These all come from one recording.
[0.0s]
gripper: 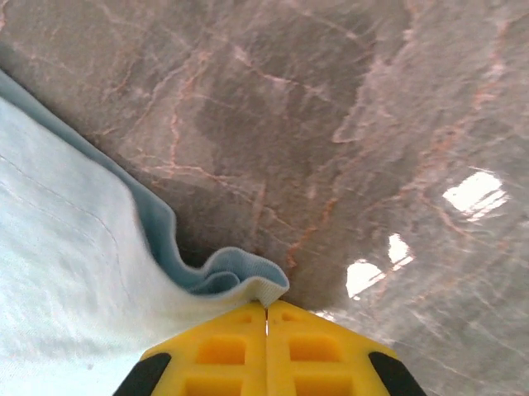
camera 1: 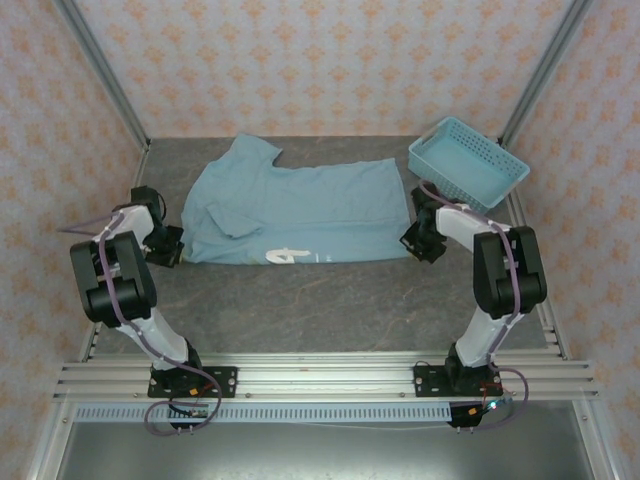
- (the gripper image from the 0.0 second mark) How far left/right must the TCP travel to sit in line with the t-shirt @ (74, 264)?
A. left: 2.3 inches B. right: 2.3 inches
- A.
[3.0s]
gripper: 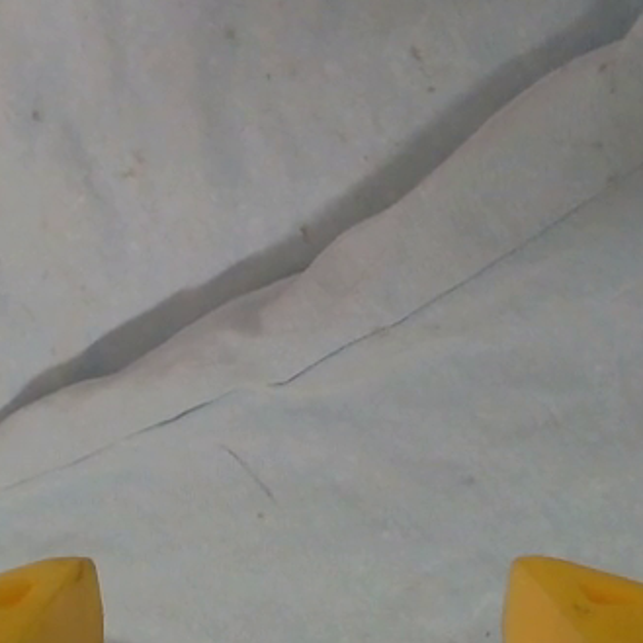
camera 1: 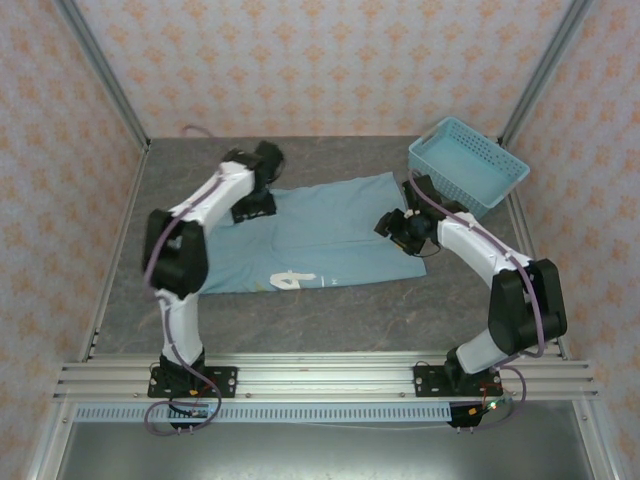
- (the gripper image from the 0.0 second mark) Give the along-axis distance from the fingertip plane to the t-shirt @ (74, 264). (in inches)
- 0.4 inches
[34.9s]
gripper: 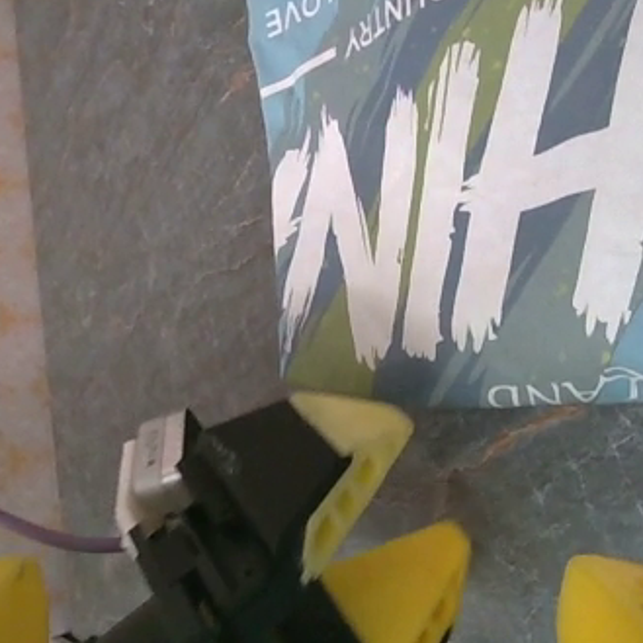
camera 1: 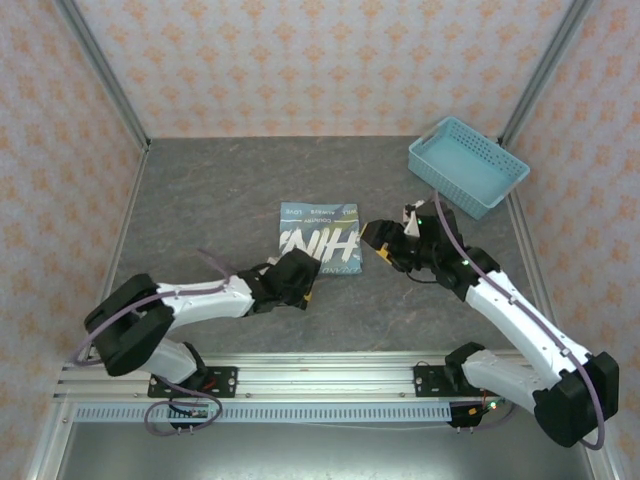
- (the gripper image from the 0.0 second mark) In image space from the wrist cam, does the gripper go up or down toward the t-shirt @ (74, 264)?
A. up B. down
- A.
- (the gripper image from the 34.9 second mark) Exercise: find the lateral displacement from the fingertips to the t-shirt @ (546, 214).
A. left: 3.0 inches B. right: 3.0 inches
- B.
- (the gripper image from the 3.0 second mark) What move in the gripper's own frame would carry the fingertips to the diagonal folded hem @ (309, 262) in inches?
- right: 0.1 inches, up: 0.1 inches, forward: 3.8 inches
